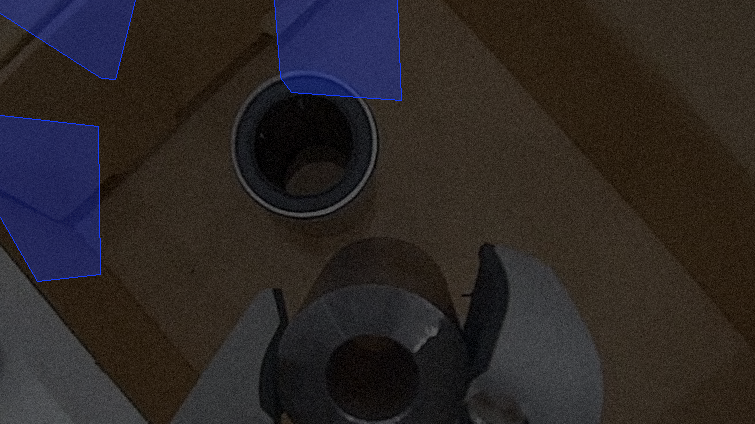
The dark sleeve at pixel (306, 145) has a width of 51 mm.
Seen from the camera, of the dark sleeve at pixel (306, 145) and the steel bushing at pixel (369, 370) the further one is the dark sleeve.
